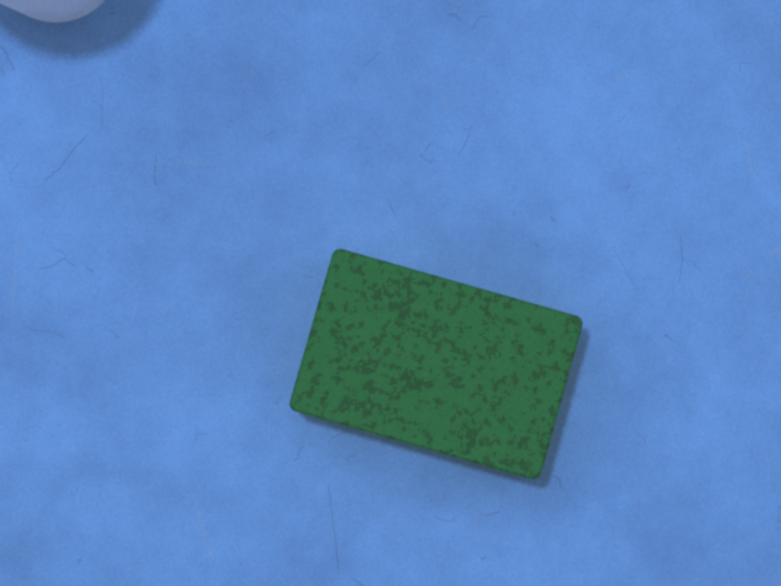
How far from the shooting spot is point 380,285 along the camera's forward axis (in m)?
0.74

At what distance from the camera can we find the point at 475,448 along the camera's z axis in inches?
29.13

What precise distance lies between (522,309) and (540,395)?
1.36 inches

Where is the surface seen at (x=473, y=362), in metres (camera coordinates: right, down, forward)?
(0.033, 0.028, 0.742)

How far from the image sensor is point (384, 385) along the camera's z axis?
29.20 inches

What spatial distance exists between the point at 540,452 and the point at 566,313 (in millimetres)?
56

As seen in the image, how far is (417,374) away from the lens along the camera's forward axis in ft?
2.43

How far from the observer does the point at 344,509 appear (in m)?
0.77

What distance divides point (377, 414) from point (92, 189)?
155mm

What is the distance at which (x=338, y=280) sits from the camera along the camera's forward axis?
2.443 ft

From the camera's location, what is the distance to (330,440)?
2.539 ft

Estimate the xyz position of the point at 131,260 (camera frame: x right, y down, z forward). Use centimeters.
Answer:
(-10.7, -1.4, 77.9)

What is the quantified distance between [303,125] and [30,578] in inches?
8.56

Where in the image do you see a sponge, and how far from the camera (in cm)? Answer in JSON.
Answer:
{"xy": [436, 363], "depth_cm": 74.2}

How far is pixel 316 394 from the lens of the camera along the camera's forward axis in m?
0.74
